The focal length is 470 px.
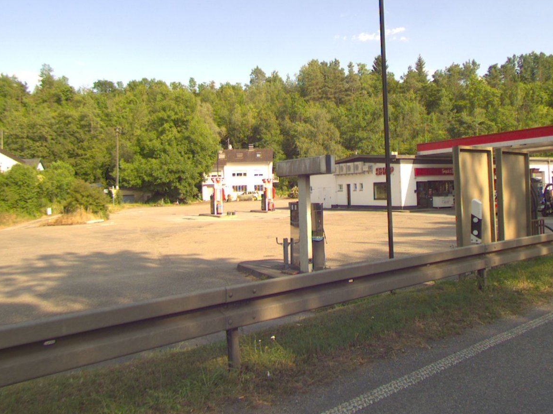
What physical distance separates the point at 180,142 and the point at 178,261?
60944 millimetres

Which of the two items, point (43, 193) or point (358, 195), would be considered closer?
point (358, 195)

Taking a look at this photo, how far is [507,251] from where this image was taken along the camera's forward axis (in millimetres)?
6447

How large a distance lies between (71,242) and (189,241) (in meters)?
4.83

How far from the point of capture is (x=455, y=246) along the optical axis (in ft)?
20.3

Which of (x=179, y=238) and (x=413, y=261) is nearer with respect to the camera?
(x=413, y=261)

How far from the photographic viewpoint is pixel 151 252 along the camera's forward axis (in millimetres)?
15411

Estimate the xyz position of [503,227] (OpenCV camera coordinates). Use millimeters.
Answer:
(4140, 350, 8726)

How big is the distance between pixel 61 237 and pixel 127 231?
120 inches

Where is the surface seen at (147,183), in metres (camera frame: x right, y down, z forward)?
(-18.62, -3.31, 67.75)

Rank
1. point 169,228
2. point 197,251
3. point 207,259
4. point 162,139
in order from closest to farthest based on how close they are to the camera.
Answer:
point 207,259 → point 197,251 → point 169,228 → point 162,139

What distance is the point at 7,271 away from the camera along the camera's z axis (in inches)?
478

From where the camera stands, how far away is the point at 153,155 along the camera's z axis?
6798cm

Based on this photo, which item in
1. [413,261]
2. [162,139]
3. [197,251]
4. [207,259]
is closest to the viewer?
[413,261]

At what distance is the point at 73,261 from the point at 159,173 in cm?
5308

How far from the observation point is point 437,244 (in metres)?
15.4

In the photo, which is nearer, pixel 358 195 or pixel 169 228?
pixel 169 228

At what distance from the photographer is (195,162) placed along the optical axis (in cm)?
7015

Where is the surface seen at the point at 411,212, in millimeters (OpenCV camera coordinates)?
(9793, 362, 34507)

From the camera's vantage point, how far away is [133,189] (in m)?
74.9

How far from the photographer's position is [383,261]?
12.2m

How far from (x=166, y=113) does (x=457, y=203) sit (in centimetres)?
6425

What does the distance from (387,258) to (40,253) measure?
36.0 feet
